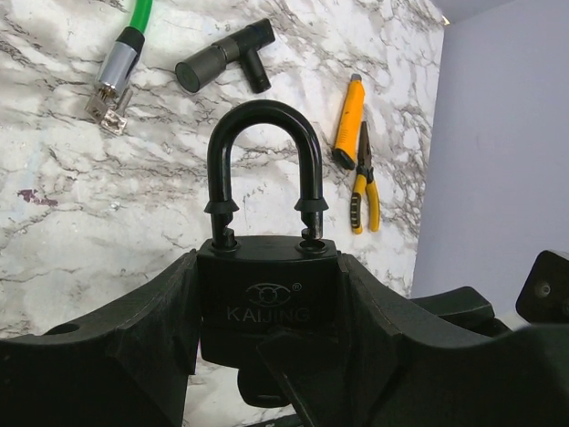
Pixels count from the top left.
Which is at a greater distance from the camera, the black padlock at (x=265, y=296) or the orange cutter at (x=349, y=118)?

the orange cutter

For this image, determine the depth of the spot at (x=516, y=373).

37 millimeters

farther from camera: the spot at (x=159, y=61) or the spot at (x=35, y=74)?

the spot at (x=159, y=61)

